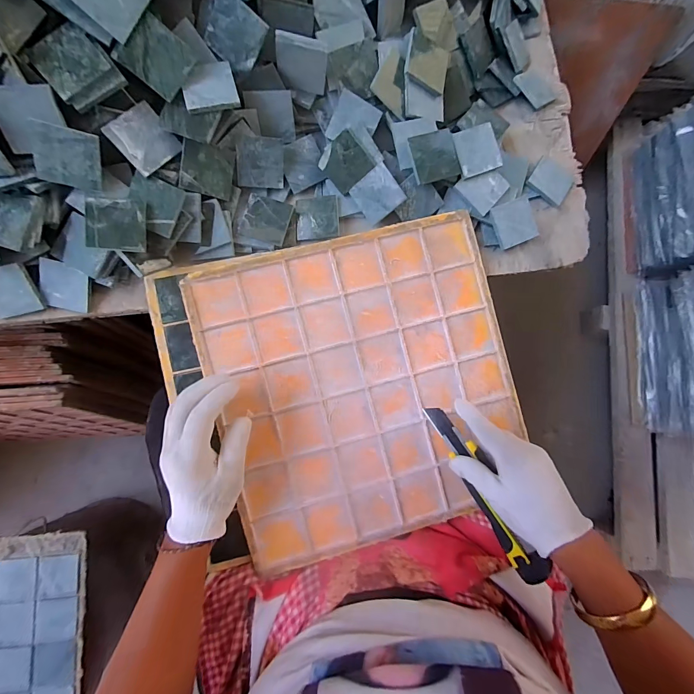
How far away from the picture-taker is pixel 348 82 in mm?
364

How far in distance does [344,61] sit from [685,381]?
0.852 metres

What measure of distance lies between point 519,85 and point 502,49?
5.2 cm

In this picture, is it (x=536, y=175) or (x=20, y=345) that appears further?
(x=20, y=345)

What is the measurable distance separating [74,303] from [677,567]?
1.250 metres

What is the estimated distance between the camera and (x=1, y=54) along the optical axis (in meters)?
0.280

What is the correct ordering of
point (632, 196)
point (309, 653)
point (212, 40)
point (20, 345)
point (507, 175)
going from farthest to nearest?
point (632, 196), point (20, 345), point (507, 175), point (212, 40), point (309, 653)

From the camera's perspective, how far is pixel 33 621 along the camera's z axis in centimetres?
44.1

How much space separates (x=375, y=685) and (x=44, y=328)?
1.911 feet

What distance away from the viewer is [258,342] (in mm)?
378

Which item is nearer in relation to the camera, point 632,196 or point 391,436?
point 391,436

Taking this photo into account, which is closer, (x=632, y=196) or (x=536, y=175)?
(x=536, y=175)

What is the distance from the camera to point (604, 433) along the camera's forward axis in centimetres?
80.5

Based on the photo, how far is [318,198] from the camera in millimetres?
400

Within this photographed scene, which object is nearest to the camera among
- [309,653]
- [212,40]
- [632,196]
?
[309,653]

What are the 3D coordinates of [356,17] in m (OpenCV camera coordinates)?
(0.011, -0.331, 0.342)

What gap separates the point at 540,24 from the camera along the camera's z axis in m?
0.447

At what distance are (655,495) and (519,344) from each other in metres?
0.455

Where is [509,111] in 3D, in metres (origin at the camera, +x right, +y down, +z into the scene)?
(0.207, -0.299, 0.428)

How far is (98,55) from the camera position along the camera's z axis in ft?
0.965

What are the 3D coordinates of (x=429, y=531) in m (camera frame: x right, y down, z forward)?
(0.091, 0.201, 0.375)

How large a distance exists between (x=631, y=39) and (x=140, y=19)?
33.95 inches

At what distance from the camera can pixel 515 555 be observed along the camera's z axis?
32.8 cm
